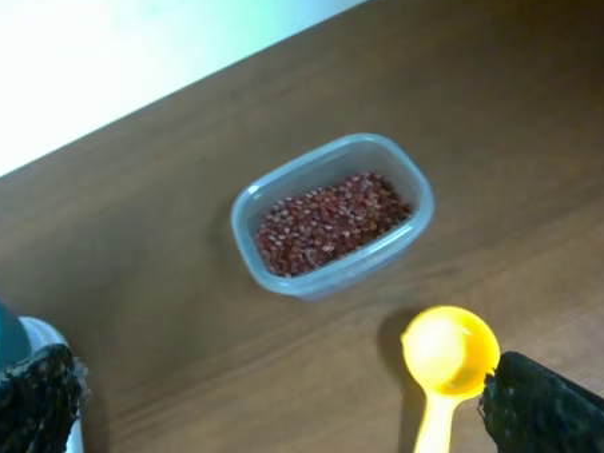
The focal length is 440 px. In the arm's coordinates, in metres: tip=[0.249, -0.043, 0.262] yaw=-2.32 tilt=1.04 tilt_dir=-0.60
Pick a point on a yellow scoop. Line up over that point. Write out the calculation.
Yellow scoop: at (449, 349)
Spot straight below the gripper: below the picture
Error right in the picture ≈ 0.064 m
Error up in the picture ≈ 0.076 m
Picture right, in the arm's axes = (cos(yaw), sin(yaw)) = (cos(-2.32), sin(-2.32)) = (-0.681, -0.732)
Picture up, in the arm's axes = (-sin(yaw), cos(yaw)) = (0.732, -0.681)
Move = error right × picture right + error up × picture up = 0.064 × (-0.681, -0.732) + 0.076 × (0.732, -0.681) = (0.012, -0.099) m
New position = tip + move = (0.249, -0.043) + (0.012, -0.099) = (0.261, -0.142) m
Length of the move = √(0.012² + (-0.099)²) = 0.100 m
Already lined up (within 0.02 m)? 0.100 ≥ 0.02, so no
